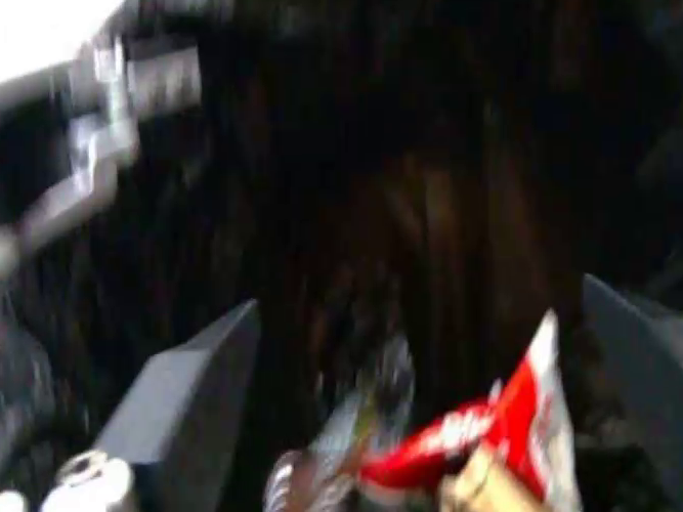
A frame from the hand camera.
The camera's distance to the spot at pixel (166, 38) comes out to 216 mm.
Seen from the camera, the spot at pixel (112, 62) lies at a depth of 206 mm.
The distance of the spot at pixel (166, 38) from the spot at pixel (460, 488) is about 187 mm.
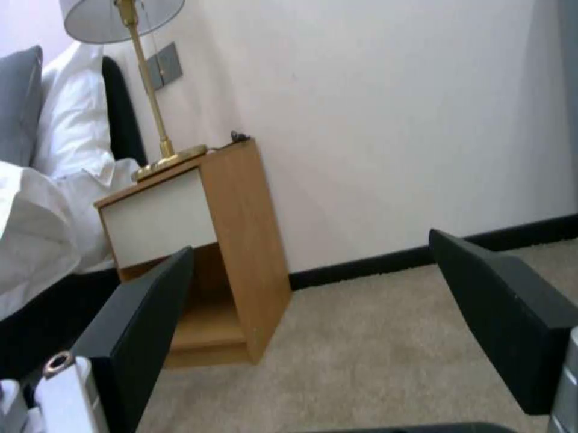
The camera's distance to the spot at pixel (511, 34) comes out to 721 mm.
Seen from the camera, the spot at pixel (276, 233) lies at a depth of 1012 mm.
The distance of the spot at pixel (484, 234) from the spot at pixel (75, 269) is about 1128 mm.
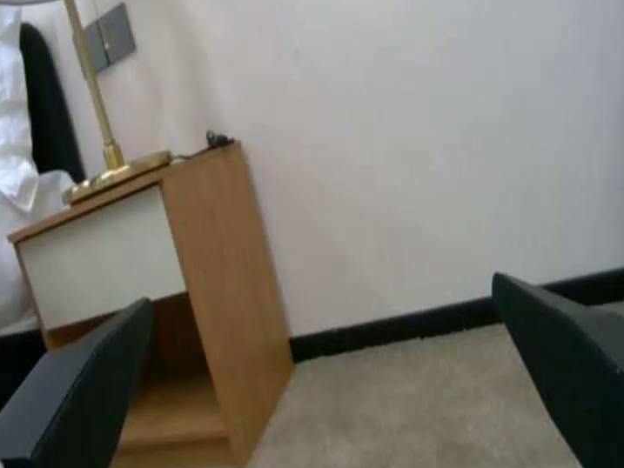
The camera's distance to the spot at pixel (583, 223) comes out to 841 mm.
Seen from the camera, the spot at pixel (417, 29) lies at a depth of 857 mm.
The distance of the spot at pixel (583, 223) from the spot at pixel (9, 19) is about 1335 mm.
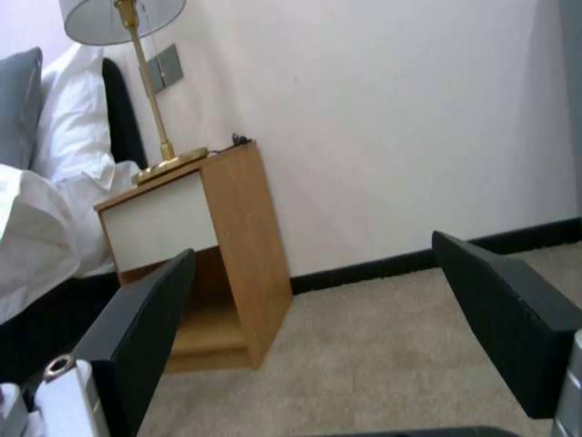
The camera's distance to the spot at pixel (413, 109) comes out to 832 mm.
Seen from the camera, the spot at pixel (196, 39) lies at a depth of 1007 mm.
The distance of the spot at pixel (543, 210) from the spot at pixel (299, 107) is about 704 mm.
